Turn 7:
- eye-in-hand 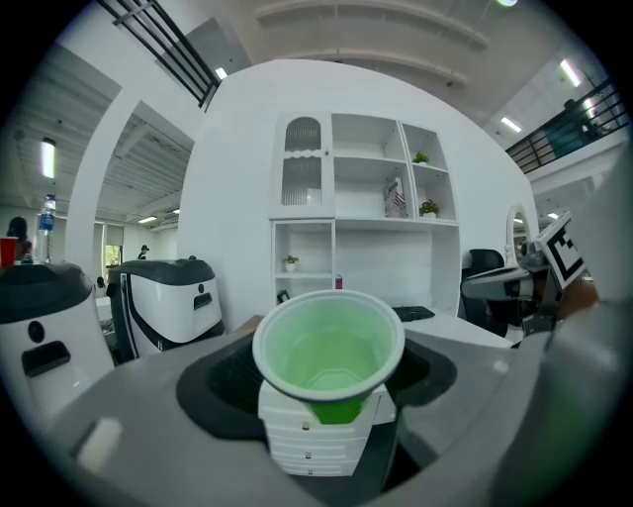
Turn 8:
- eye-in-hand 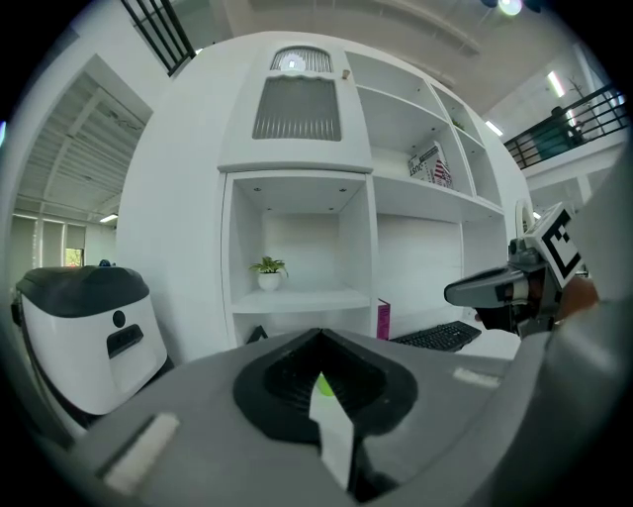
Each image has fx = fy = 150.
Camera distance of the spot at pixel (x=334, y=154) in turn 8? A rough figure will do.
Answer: 10 inches.
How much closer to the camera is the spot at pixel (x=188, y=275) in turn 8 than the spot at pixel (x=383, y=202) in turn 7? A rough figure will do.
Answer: 14 inches.
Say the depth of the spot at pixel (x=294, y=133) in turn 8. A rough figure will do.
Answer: 9 inches.
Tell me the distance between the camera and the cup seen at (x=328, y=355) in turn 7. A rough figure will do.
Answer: 4 inches.
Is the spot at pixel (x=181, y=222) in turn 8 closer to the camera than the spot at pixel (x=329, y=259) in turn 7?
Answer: Yes.
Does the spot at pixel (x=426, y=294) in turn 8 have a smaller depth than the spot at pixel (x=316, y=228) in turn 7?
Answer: Yes.
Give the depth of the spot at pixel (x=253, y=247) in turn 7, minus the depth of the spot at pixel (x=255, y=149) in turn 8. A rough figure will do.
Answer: 29 inches.
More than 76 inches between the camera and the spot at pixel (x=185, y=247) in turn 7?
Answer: No.
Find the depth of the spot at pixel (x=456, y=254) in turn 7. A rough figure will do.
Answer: 25 inches.
